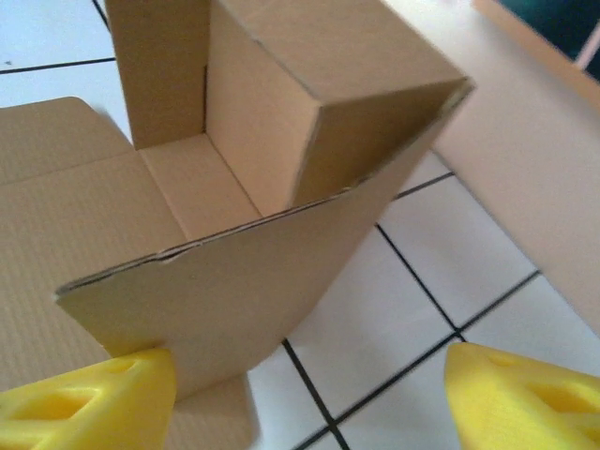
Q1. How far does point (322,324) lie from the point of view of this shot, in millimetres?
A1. 212 millimetres.

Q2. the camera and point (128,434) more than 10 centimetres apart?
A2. No.

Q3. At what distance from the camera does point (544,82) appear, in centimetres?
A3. 23.2 centimetres.

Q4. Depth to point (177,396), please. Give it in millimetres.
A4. 162 millimetres.

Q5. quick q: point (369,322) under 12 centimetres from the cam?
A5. No.

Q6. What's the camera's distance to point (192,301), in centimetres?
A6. 8.2 centimetres.

